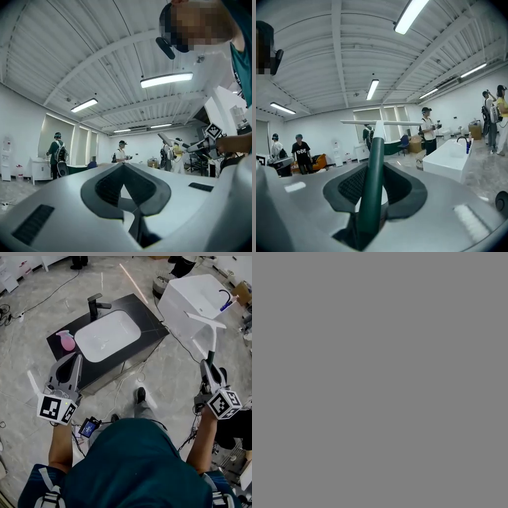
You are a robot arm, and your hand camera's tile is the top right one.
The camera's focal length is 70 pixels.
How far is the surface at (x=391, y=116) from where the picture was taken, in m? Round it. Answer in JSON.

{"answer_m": 4.5}

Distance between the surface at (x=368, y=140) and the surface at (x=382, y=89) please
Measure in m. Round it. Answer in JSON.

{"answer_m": 2.0}

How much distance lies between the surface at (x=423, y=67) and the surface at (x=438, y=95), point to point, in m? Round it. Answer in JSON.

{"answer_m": 2.5}

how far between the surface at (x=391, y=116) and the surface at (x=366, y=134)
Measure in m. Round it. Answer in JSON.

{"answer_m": 2.3}

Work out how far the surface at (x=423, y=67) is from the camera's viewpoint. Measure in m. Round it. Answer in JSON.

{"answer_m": 1.9}

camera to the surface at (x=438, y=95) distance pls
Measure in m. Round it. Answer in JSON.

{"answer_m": 3.6}

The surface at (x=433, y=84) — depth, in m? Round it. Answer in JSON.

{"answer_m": 2.7}

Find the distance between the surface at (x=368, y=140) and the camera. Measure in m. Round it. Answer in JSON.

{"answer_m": 2.6}

